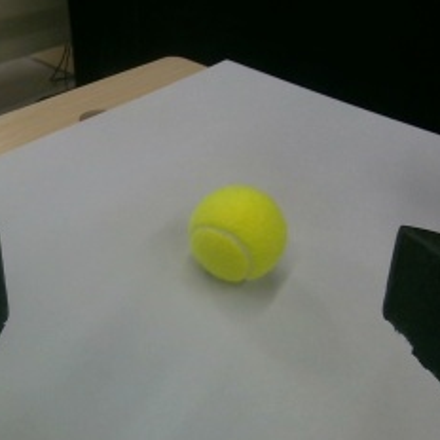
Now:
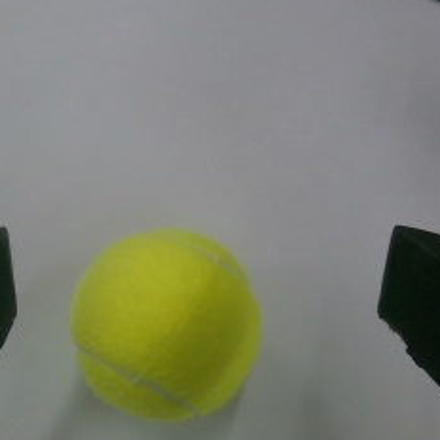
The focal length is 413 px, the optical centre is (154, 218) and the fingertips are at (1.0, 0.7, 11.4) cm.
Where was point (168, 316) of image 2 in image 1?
[244, 209]
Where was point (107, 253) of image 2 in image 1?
[212, 194]
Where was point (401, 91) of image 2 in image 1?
[397, 176]
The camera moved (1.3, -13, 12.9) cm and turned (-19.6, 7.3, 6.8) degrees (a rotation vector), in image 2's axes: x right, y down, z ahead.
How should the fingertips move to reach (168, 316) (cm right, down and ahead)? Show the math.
In image 1: (244, 209)
Lens distortion: small
Without the rotation = (244, 209) rotated by (19.6, -7.3, -6.8) degrees = (184, 54)
Disparity in y = 54 - 316 = -262 px
Pixels from centre = 54 - 218 = -164 px
Depth = (focal length * move down - pixels from centre * move ahead) / disparity = (413 * (-13) - (-164) * 12.9) / (-262) = (-5369 - (-2115.6)) / (-262) = -3253.4 / (-262) = 12.4 cm
Right of the camera = (x - centre x) * depth / focal length = (168 - 154) * 12.4 / 413 = 0.4 cm
Down from the camera = (y - centre y) * depth / focal length = (316 - 218) * 12.4 / 413 = 2.9 cm
From the fingertips = (right, down, depth) - fingertips = (0.4, 2.9, 12.4) - (1.0, 0.7, 11.4) = (-0.6, 2.2, 1.0) cm
Between the fingers? no
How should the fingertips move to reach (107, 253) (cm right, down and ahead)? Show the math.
In image 1: (212, 194)
Lens distortion: small
Without the rotation = (212, 194) rotated by (19.6, -7.3, -6.8) degrees = (149, 40)
Disparity in y = 40 - 253 = -213 px
Pixels from centre = 40 - 218 = -178 px
Depth = (focal length * move down - pixels from centre * move ahead) / disparity = (413 * (-13) - (-178) * 12.9) / (-213) = (-5369 - (-2296.2)) / (-213) = -3072.8 / (-213) = 14.4 cm
Right of the camera = (x - centre x) * depth / focal length = (107 - 154) * 14.4 / 413 = -1.6 cm
Down from the camera = (y - centre y) * depth / focal length = (253 - 218) * 14.4 / 413 = 1.2 cm
From the fingertips = (right, down, depth) - fingertips = (-1.6, 1.2, 14.4) - (1.0, 0.7, 11.4) = (-2.6, 0.5, 3.0) cm
Between the fingers? no
